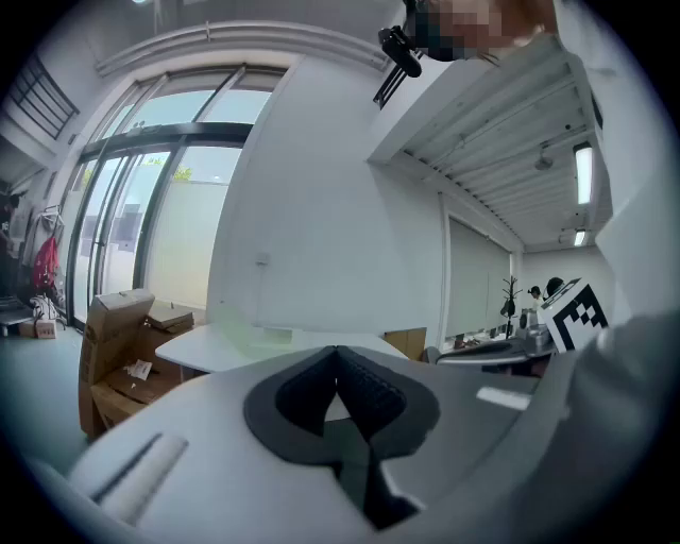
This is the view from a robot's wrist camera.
Q: Which of the two, the spot at pixel (307,271) or the spot at pixel (389,315), is further from the camera?
a. the spot at pixel (389,315) b. the spot at pixel (307,271)
A: a
Q: Estimate how far from the lens the spot at pixel (308,168) is.
a. 1.23m b. 2.18m
A: a
Q: Estimate the camera's range to the spot at pixel (407,140).
a. 1.13m b. 0.69m c. 0.42m
A: a
Q: Which sits further from the lens, the spot at pixel (478,244) or the spot at pixel (319,239)?
a. the spot at pixel (319,239) b. the spot at pixel (478,244)
A: b
Q: From the viewpoint of this shot, is the spot at pixel (371,239) under 0.71m away?
a. No b. Yes
A: a
